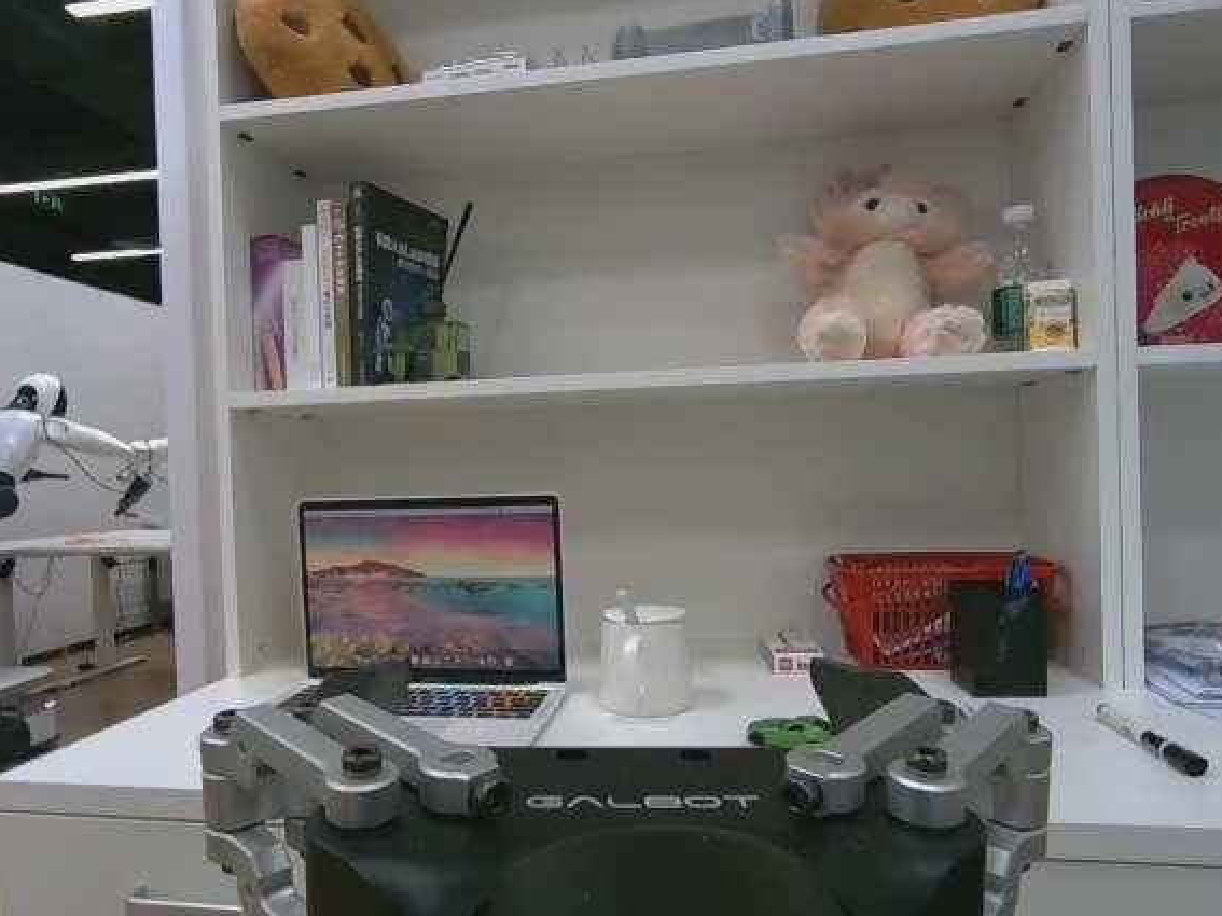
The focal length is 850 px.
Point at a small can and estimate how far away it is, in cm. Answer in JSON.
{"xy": [1048, 296], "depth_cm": 89.6}
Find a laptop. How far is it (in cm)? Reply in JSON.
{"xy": [445, 583], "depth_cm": 92.2}
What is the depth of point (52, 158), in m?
6.65
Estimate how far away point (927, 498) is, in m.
1.10
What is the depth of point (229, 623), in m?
1.03
